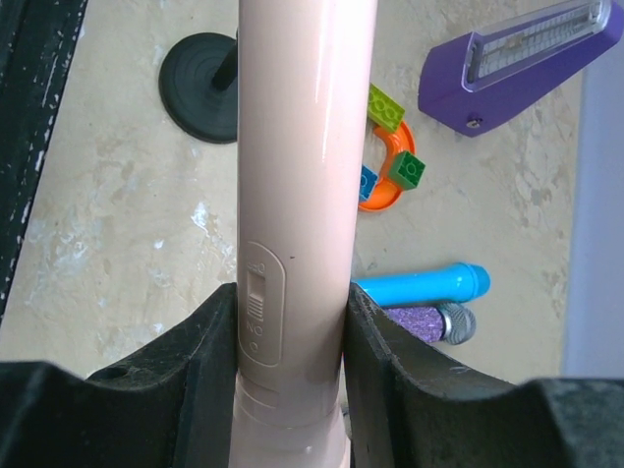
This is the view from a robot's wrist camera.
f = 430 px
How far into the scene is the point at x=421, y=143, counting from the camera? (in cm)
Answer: 54.8 cm.
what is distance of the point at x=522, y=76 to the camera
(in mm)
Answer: 466 mm.
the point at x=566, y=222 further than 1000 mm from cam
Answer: No.
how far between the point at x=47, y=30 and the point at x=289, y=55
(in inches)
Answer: 15.0 in.
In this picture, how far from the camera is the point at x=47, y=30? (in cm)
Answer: 36.2 cm.
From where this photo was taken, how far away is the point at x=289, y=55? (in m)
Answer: 0.090 m.
